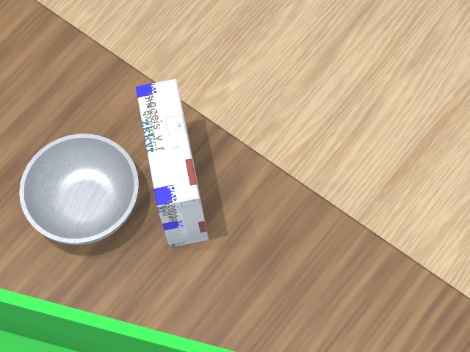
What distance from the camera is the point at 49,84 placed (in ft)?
2.921

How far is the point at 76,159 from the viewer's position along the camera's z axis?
852 millimetres

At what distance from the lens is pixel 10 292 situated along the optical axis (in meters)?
0.744

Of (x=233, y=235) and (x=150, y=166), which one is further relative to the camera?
(x=233, y=235)

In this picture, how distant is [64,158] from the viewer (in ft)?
2.787

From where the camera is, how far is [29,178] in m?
0.834

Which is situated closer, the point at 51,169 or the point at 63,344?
the point at 63,344

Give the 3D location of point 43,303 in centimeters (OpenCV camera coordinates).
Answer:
(-11.5, 7.7, 74.0)

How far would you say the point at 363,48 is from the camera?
5.304 ft

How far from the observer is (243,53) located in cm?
162.4

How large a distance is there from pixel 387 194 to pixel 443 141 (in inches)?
4.06

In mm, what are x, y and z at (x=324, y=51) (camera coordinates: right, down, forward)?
(117, -164, 1618)

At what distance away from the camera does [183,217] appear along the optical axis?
0.789 metres

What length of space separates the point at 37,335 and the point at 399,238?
0.780 m

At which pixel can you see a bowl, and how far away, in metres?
[79,189], 0.849 metres

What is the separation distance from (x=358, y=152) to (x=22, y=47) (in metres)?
0.722

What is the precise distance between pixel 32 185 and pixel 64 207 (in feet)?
0.088
